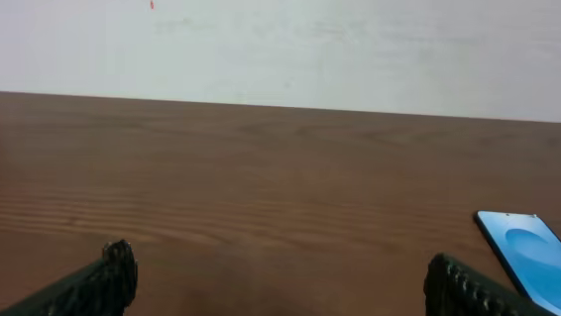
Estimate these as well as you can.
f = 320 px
**What's the distance to the spot at pixel 335,123 from the camera position?
(A) 577mm (B) 1224mm (C) 2596mm (D) 5506mm**
A

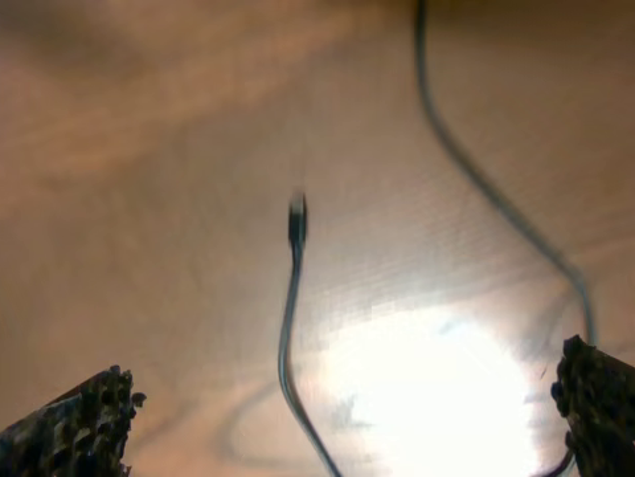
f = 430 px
**What's the distance to the spot at pixel 560,447 from the camera position?
(A) 131mm (B) 277mm**
B

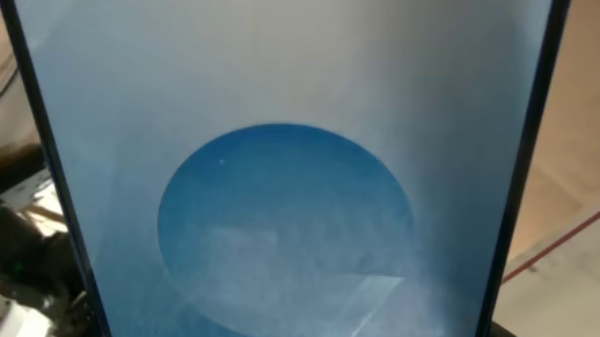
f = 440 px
**What's the distance to the spot at pixel 276,301 from the camera position?
(A) 137mm (B) 49mm (C) 82mm (D) 29mm**
C

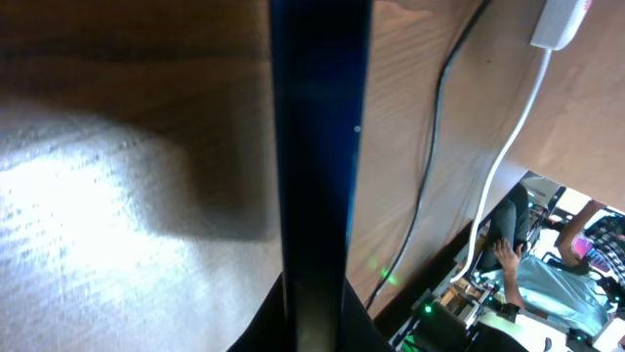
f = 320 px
**What's the distance to the spot at pixel 101,123 from the camera position?
(A) 90mm (B) 289mm (C) 196mm (D) 132mm**
A

